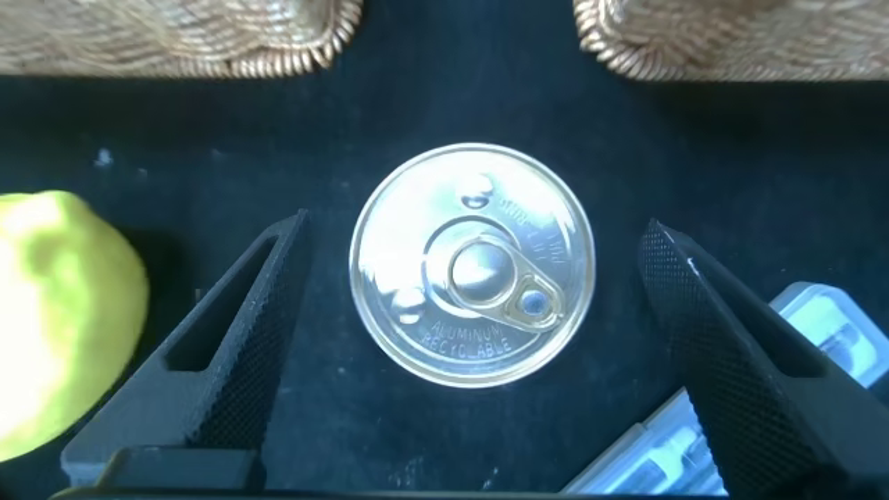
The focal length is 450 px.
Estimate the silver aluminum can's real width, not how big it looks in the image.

2.6 inches

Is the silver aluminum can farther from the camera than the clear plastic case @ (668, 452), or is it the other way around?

the clear plastic case

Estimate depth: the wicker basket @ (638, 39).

5.2 inches

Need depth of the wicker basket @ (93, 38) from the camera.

4.7 inches

